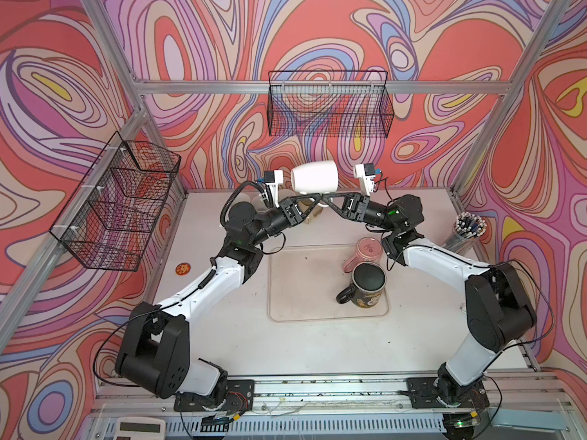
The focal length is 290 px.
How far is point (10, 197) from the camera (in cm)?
54.1
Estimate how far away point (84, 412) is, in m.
0.71
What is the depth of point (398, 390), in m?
0.77
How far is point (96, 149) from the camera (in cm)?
75.2
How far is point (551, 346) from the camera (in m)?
0.79
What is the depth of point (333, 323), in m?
0.88
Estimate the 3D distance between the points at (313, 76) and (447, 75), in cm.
43.1
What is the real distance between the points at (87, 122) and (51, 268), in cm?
37.7
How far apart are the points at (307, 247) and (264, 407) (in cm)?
49.8
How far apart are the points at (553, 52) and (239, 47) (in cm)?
87.9
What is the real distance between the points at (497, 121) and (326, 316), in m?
0.88
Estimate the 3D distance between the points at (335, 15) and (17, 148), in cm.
80.2
